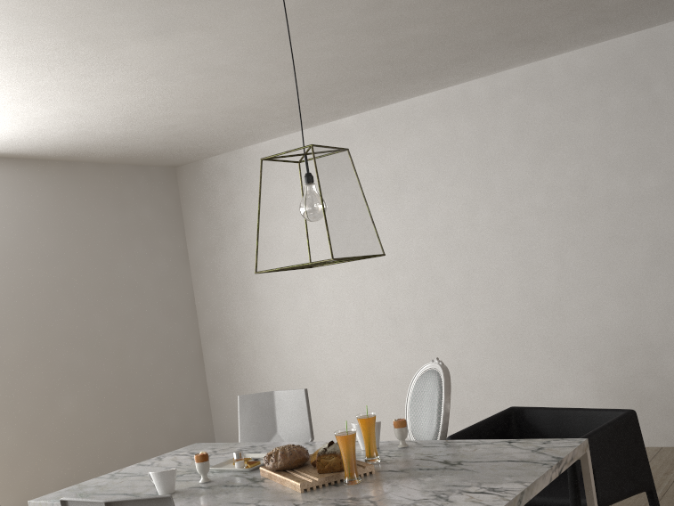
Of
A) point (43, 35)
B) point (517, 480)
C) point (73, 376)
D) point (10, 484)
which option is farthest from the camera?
point (73, 376)

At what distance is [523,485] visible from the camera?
212 cm

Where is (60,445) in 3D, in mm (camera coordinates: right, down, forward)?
(-1882, 1310, 5303)

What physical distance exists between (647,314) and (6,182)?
415 cm

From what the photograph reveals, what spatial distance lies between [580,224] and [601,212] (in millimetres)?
144

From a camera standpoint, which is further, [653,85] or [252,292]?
[252,292]

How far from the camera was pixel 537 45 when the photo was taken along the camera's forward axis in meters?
4.52

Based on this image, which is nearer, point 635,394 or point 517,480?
point 517,480

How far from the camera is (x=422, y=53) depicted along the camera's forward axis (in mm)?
4321

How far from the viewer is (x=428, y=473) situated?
2.39 m

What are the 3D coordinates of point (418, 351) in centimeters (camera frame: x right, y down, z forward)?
(56, 68, 541)

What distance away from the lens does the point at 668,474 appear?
399 cm

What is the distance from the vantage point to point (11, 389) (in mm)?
5073

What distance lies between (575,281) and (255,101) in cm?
222

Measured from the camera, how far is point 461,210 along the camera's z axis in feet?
17.0

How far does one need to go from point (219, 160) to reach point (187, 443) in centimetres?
227

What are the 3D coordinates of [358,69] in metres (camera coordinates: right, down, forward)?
(0.12, -1.02, 4.44)

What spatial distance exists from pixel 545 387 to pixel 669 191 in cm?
139

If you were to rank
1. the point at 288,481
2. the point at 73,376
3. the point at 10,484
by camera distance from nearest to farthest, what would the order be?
the point at 288,481 < the point at 10,484 < the point at 73,376

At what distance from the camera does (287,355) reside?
19.8ft

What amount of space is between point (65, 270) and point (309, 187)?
11.6 feet

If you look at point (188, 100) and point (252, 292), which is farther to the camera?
point (252, 292)

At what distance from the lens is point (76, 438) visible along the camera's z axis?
541cm
